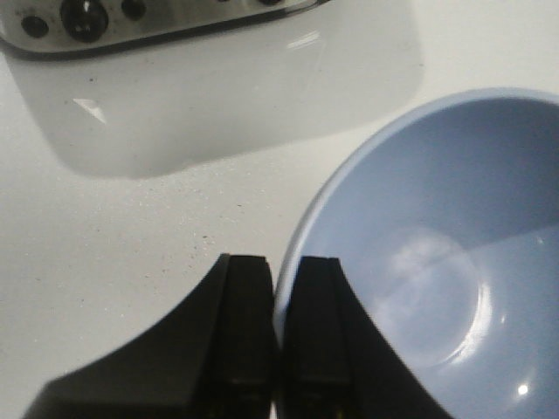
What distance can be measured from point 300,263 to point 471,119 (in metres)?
0.070

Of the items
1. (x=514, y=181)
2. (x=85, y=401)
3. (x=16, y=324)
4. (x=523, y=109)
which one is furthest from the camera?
(x=16, y=324)

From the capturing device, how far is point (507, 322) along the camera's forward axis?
0.165m

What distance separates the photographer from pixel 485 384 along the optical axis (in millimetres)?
161

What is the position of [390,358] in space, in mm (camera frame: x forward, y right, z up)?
(78, 20, -30)

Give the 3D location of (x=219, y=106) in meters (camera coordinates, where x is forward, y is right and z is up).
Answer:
(0.304, -0.043, 0.060)

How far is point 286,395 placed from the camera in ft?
0.267

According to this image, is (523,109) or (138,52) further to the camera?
(138,52)

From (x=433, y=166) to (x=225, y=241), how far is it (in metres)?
0.171

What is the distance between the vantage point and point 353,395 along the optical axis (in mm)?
70

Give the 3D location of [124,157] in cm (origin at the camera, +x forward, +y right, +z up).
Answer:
(29.4, -10.6, 2.2)

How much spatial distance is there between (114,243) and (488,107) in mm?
237

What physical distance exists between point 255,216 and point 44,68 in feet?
0.598

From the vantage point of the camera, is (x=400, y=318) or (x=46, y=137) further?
(x=46, y=137)

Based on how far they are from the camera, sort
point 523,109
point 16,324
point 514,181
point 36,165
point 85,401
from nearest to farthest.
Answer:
point 85,401 < point 523,109 < point 514,181 < point 16,324 < point 36,165

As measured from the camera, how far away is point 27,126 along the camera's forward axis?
11.65 inches

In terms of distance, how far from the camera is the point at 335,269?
0.361 ft

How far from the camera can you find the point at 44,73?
0.997ft

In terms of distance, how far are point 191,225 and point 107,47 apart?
5.64 inches

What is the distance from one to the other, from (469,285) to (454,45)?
0.717ft

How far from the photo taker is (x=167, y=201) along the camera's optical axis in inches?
11.39

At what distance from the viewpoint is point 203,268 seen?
0.282 m
